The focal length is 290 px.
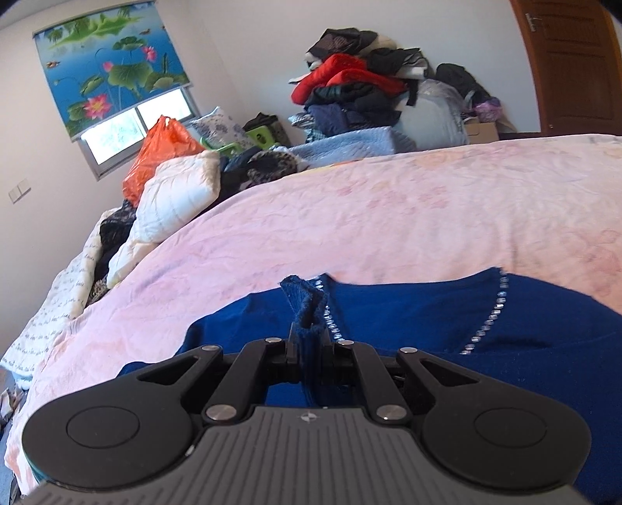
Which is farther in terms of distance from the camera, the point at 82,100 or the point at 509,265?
the point at 82,100

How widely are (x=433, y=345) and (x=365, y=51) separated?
6.164 ft

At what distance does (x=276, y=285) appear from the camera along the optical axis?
35.7cm

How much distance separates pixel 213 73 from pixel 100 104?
4.029 ft

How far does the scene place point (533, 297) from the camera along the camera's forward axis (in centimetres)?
18.6

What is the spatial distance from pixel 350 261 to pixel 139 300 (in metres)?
0.40

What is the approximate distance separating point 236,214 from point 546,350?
59.4 centimetres

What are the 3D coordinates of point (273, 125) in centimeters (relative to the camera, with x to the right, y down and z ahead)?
(-34.7, -130.7, 257.8)

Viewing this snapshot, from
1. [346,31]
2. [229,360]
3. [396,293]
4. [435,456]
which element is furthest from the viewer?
[346,31]

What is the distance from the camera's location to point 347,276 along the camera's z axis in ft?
1.05

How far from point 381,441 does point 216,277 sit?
1.372ft

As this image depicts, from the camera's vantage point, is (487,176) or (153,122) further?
(153,122)

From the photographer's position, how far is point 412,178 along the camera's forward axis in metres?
0.46

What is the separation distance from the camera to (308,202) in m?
0.52

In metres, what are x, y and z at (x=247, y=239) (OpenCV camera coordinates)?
(-0.107, -0.037, 0.500)

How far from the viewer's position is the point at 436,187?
404 mm

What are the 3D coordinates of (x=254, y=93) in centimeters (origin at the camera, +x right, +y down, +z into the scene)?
(-54.1, -166.6, 252.7)

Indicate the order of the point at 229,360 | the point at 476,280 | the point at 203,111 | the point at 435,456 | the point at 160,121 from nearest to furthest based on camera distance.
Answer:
the point at 435,456, the point at 229,360, the point at 476,280, the point at 160,121, the point at 203,111

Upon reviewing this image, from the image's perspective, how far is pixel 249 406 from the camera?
0.06 meters

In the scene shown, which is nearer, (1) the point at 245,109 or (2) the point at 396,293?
(2) the point at 396,293

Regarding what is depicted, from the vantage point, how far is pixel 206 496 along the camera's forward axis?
0.03 m

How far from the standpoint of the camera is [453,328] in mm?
208

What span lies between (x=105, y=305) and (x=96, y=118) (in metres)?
1.93
